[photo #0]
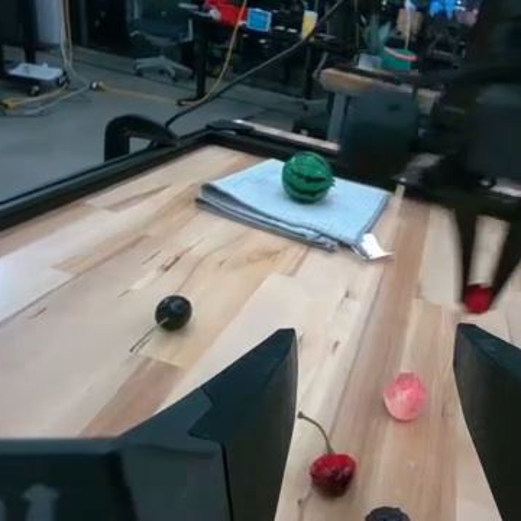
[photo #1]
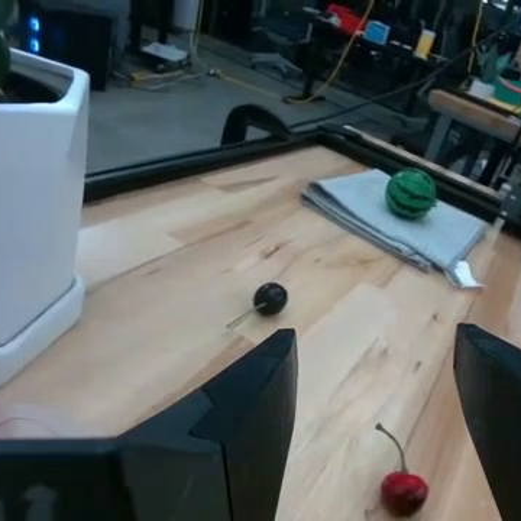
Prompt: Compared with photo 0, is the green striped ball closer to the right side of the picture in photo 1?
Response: yes

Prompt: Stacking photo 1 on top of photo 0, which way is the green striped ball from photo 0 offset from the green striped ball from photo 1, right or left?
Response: left

